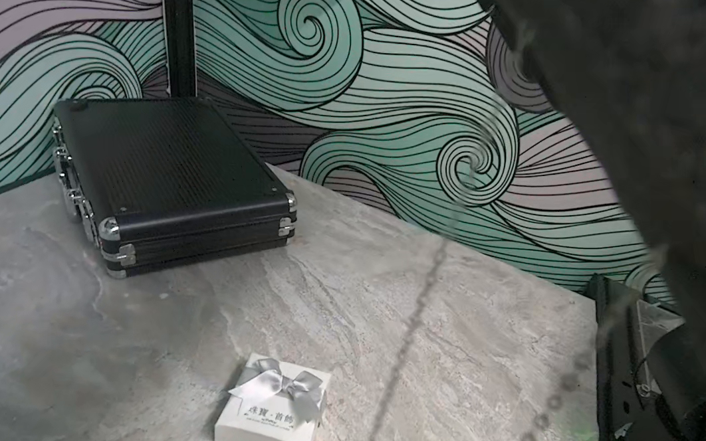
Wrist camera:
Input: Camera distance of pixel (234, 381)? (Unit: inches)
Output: 15.5 in.
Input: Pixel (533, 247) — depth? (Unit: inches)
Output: 26.4 in.
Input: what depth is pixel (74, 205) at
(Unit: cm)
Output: 52.2 cm.
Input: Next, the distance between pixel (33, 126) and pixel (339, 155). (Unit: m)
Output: 0.404 m.
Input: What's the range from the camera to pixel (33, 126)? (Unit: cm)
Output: 62.1 cm.
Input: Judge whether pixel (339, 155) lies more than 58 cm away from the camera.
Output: Yep.
